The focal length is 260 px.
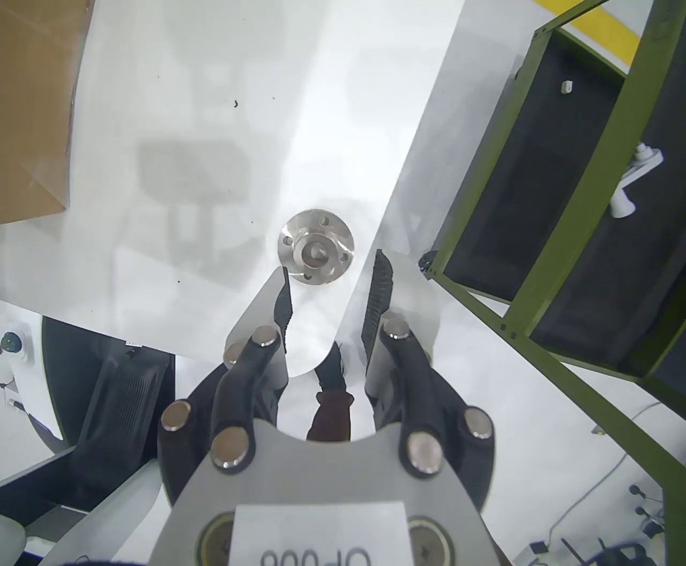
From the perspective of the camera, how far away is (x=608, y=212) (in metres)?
0.385

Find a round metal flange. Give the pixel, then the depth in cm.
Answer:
(316, 253), 17.7 cm

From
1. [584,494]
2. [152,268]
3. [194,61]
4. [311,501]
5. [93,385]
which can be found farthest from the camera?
[584,494]

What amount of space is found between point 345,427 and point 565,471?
4.648 feet

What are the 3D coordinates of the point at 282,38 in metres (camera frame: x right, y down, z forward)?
(-0.032, -0.143, 0.150)

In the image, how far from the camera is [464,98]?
0.698m

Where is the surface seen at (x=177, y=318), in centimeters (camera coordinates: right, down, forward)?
(-13.1, 3.8, 21.1)

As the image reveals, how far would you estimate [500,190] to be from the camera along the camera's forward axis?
656 mm

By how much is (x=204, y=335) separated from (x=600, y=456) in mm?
2087

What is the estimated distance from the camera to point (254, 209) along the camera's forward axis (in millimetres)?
185

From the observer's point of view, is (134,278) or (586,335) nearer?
(134,278)

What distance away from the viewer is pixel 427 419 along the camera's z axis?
61 millimetres

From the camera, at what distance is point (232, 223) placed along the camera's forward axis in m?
0.188

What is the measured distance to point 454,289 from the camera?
2.023 feet

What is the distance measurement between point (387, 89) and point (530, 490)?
195.2 cm

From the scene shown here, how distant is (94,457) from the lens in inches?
21.54

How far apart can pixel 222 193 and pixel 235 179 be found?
1.4cm

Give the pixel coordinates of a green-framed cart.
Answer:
(562,214)
